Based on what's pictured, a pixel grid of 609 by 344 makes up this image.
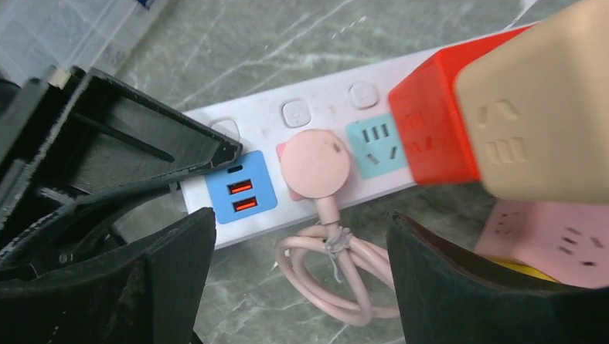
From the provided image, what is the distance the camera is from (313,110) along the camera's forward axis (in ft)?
0.635

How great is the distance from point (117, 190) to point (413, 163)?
0.155 meters

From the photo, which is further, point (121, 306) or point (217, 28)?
point (217, 28)

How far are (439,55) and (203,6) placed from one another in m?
0.299

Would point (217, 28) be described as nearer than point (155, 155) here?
No

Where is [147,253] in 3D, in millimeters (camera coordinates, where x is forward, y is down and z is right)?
(92, 22, -43)

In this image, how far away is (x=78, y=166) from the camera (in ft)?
0.556

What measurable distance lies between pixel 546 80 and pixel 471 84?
1.17 inches

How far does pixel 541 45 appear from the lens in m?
0.090

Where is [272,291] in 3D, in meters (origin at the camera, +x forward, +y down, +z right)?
(0.305, 0.109, -0.029)

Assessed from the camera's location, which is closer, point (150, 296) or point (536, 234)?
point (150, 296)

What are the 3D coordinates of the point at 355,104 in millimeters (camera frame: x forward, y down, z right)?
(194, -39, 30)

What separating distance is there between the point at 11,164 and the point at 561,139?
217 millimetres

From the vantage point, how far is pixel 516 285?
66 millimetres

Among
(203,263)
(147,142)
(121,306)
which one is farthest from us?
(147,142)

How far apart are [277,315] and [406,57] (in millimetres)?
239

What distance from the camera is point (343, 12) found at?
1.018 ft

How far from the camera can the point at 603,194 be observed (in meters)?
0.085

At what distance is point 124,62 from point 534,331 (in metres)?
0.425

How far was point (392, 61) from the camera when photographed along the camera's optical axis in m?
0.200

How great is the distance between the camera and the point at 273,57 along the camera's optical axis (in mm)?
326

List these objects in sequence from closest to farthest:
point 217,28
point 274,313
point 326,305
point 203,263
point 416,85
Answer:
1. point 203,263
2. point 416,85
3. point 326,305
4. point 274,313
5. point 217,28

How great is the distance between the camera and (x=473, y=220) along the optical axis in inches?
10.44
